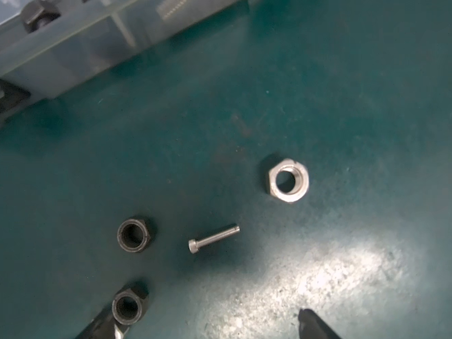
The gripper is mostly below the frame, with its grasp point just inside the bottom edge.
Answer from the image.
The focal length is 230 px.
> How far must you still advance to be level with the black nut at (x=131, y=299)? I need it in m.
approximately 0.048 metres
> How far does the thin silver screw at (x=194, y=244) sit to either side of the jaws? I need it in m.
left: 0.006 metres
> Is the silver nut at (x=291, y=167) inside 0.2 metres of the manipulator's finger tips? (Y/N)
Y
